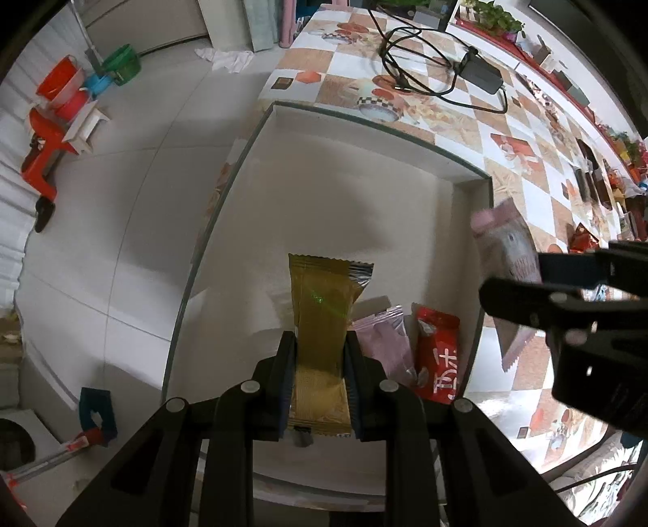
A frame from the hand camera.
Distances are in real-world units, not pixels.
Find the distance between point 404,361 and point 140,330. The distance is about 87.1 centimeters.
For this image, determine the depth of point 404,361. 16.0 centimeters.
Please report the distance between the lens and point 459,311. The camera is 18.0 centimeters from point 459,311.
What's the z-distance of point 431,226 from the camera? Looks like 19.3 centimeters.
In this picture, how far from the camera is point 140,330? It's roughly 69.1 centimeters from the lens.
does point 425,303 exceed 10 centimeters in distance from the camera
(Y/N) Y
